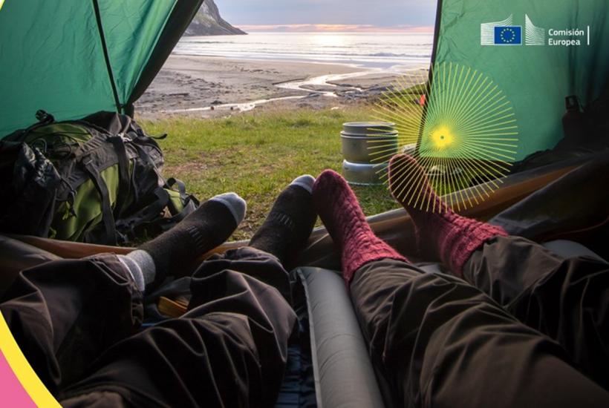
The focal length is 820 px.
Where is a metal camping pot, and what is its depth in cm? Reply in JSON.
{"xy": [367, 150], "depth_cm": 242.0}
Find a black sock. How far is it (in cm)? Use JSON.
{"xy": [195, 235], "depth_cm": 182.6}
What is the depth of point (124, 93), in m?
2.285
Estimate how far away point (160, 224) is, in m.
2.048
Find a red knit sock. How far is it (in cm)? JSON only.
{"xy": [437, 216], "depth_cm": 178.4}
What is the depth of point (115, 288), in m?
1.450
